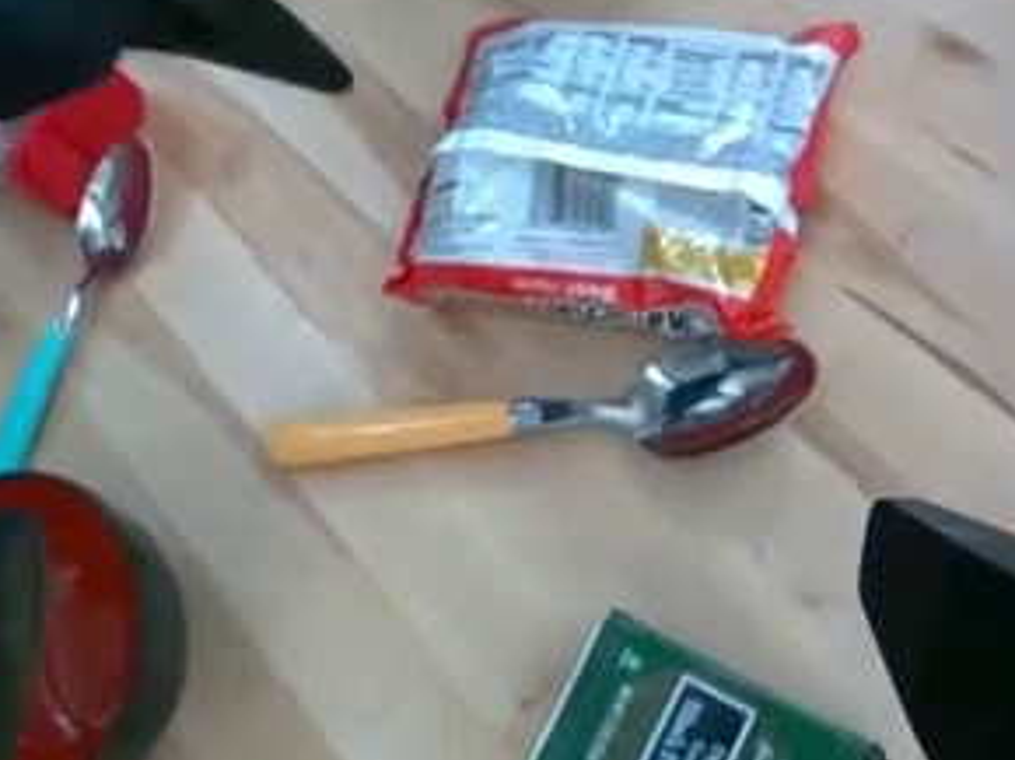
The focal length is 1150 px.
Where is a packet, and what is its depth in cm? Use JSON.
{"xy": [635, 169], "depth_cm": 35.6}
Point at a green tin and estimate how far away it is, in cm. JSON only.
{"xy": [705, 751], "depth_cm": 30.2}
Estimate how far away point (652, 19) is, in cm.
41.5
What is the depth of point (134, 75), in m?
0.512
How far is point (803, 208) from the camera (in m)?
0.366
